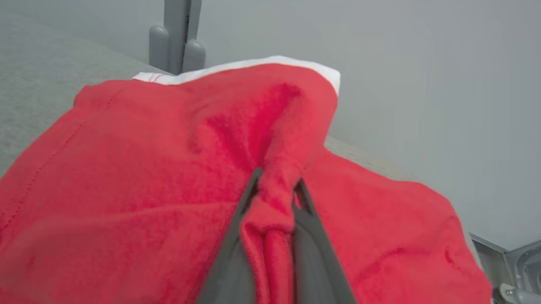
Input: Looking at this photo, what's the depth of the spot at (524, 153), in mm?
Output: About 531 mm from the camera.
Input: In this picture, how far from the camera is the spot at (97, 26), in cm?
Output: About 51.5 cm.
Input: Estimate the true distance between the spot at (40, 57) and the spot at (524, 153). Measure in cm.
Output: My estimate is 79.0 cm.
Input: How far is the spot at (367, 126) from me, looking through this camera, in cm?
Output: 57.2 cm, roughly.
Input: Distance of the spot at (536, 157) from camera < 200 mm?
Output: nope
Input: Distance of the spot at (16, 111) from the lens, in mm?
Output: The depth is 165 mm.
